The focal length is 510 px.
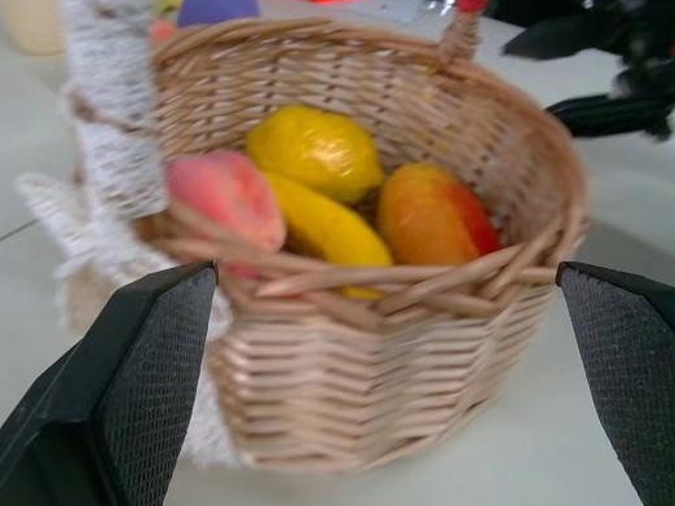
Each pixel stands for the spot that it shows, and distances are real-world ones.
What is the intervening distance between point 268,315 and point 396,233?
117mm

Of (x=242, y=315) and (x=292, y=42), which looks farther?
(x=292, y=42)

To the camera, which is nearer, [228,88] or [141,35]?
[141,35]

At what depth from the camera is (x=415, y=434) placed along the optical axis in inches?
7.33

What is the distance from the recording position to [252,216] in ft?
0.709

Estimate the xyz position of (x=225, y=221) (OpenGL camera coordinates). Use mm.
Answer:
(-44, 12, -203)

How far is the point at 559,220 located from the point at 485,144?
11.0 cm

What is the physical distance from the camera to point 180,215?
0.137 metres

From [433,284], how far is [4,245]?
0.247m

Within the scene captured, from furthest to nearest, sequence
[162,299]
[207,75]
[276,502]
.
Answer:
1. [207,75]
2. [276,502]
3. [162,299]

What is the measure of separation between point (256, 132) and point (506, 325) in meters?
0.172

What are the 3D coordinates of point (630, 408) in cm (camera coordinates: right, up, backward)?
(4.6, -2.4, -7.9)

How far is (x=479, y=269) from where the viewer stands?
13.9 cm

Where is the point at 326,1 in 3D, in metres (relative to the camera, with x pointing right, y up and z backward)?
(-0.015, 0.341, -0.684)

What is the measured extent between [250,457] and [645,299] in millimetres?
148

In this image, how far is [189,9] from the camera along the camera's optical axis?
0.485 m

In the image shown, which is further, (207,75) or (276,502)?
(207,75)

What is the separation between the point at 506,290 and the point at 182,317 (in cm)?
9.6

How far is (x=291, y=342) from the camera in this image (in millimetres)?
141

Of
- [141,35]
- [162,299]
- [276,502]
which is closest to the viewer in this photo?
[162,299]

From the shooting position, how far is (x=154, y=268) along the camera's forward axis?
0.421 feet

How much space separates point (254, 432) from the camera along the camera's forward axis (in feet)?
0.564

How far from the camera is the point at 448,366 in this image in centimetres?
16.0
